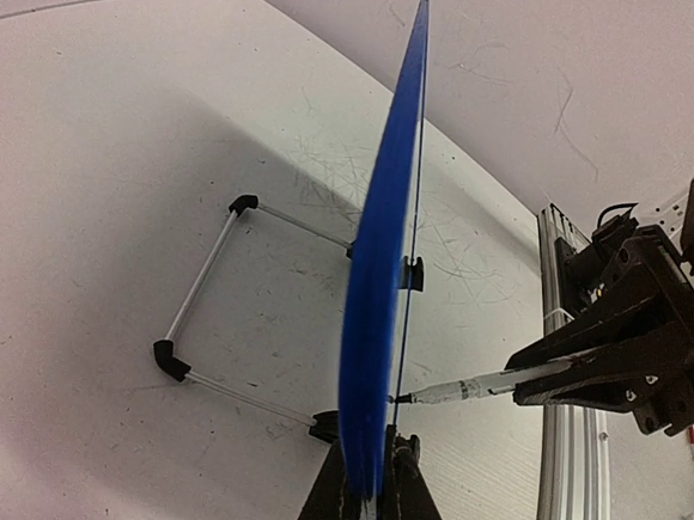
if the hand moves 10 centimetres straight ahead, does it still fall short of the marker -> no
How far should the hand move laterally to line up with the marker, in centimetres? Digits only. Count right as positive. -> +5.3
